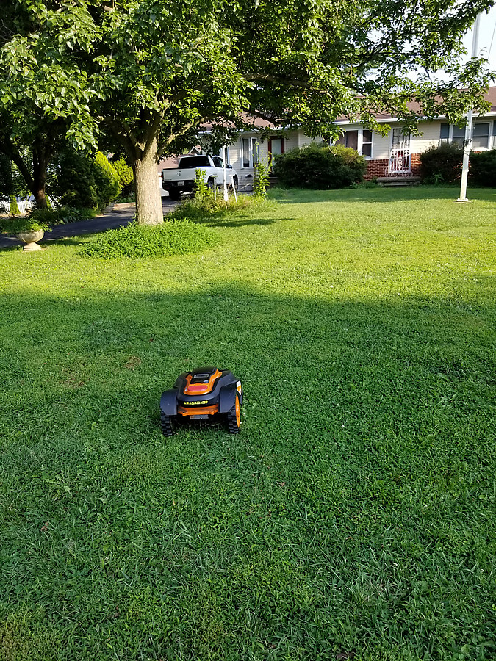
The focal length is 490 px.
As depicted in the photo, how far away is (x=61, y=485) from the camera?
255cm

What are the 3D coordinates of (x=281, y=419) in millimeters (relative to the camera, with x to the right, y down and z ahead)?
(215, 567, 3092)

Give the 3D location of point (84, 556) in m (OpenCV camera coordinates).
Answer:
(-0.70, 0.97, 2.10)

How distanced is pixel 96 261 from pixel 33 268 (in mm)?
1044

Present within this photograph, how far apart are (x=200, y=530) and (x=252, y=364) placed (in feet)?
6.06

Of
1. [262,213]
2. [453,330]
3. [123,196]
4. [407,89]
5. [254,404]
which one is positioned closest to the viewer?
[254,404]

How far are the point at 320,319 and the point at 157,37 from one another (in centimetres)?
511

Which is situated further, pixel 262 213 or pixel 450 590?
pixel 262 213

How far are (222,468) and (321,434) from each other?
656 mm

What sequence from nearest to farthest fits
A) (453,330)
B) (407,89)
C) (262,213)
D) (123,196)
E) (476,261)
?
1. (453,330)
2. (476,261)
3. (407,89)
4. (262,213)
5. (123,196)

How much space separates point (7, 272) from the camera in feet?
26.3

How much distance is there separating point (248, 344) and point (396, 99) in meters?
8.38

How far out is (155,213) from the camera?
34.4 feet

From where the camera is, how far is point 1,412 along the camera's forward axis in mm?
3348

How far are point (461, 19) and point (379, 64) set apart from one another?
5.68 ft

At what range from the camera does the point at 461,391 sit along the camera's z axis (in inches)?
131

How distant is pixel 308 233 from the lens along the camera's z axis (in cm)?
1030

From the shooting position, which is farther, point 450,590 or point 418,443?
point 418,443

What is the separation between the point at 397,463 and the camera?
8.56ft

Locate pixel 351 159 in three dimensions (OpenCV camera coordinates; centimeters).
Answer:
(548, -904, 2575)

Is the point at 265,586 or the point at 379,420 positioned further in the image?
the point at 379,420

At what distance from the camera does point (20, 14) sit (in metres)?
7.91

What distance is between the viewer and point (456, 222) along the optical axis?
10859 millimetres
